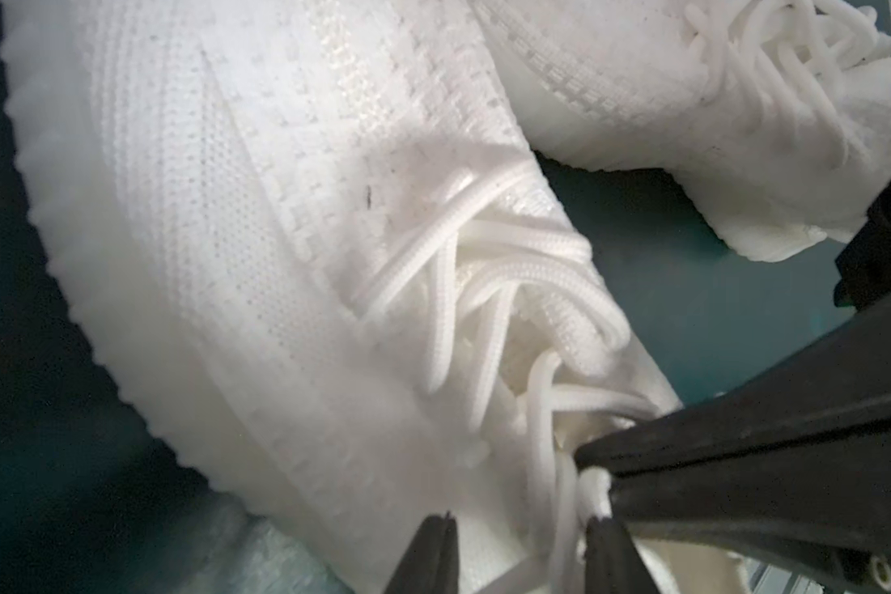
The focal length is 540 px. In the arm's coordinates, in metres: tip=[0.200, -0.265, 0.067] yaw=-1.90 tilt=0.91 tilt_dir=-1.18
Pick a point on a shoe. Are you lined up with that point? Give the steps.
Shoe: pixel (350, 320)
Spot straight below the gripper: (497, 536)
Gap right in the image ≈ -0.022 m
Gap up in the image ≈ 0.038 m
Image right, in the arm's axes = (cos(yaw), sin(yaw)) = (cos(-1.90), sin(-1.90)) = (-0.323, -0.946)
Image up, in the arm's axes = (-sin(yaw), cos(yaw)) = (0.946, -0.323)
Move = gap right × image right + gap up × image up = -0.022 × (-0.323, -0.946) + 0.038 × (0.946, -0.323) = (0.043, 0.009) m
New position = tip + move = (0.200, -0.265) + (0.043, 0.009) = (0.243, -0.256) m
Distance to move = √(0.043² + 0.009²) = 0.044 m
Lined up (within 0.02 m)? 0.044 ≥ 0.02, so no
